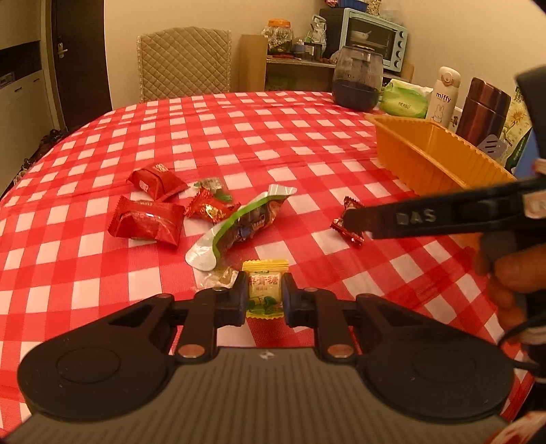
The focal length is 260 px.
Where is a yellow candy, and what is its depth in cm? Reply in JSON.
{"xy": [264, 287], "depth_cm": 13.6}
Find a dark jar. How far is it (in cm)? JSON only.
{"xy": [357, 82], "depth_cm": 51.9}
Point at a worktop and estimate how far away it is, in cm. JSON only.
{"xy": [273, 137], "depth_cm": 38.8}
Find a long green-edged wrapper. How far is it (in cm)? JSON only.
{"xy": [239, 229], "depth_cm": 19.7}
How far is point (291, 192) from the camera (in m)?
0.236
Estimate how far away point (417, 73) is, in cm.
109.2
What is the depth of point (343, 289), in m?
0.189
